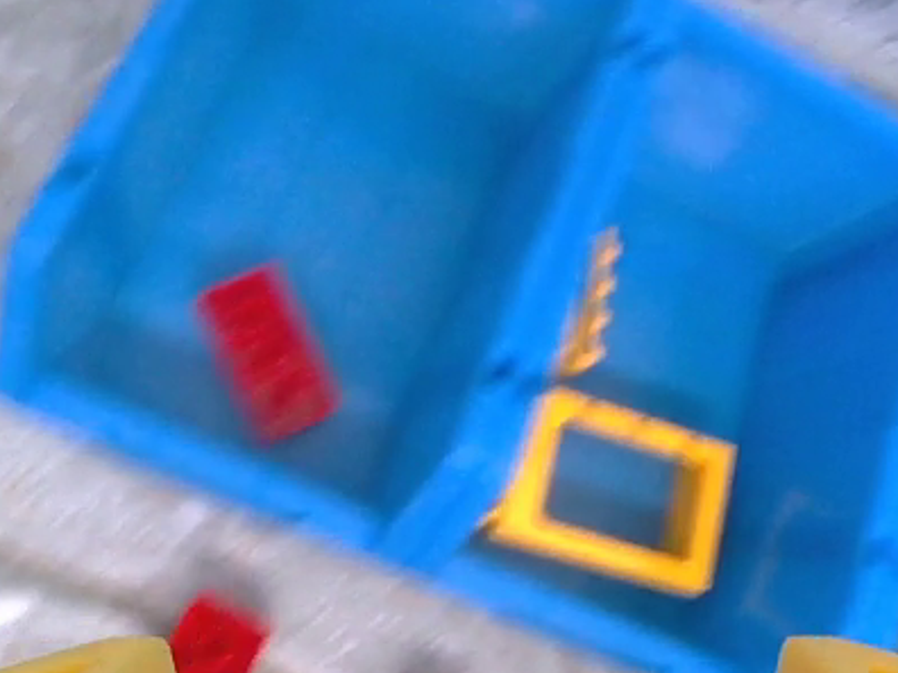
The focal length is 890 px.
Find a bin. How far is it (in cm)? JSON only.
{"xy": [180, 445], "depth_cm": 30.6}
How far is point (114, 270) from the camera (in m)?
0.332
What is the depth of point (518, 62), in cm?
40.8
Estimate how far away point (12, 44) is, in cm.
36.9
